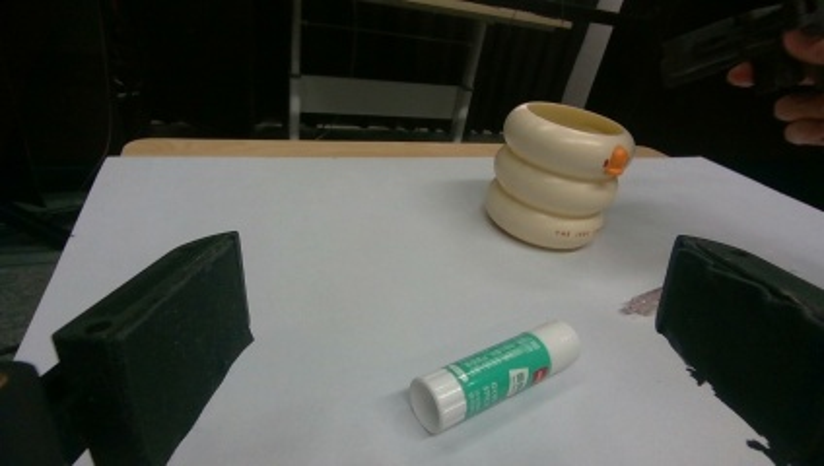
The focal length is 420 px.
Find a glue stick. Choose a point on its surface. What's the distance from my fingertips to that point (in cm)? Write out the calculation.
Where the fingertips would meet: at (450, 258), depth: about 11.2 cm
Glue stick: at (482, 379), depth: about 19.2 cm
Ahead = object depth - fingertip depth = 19.2 - 11.2 = 8.0 cm
Right of the fingertips: about 2.2 cm
Down from the fingertips: about 6.0 cm
Total distance = sqrt(ahead^2 + right^2 + down^2) = sqrt(8.0^2 + 2.2^2 + 6.0^2) = 10.2 cm
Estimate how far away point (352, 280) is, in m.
0.274
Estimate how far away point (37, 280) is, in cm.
106.0
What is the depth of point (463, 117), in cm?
194.7
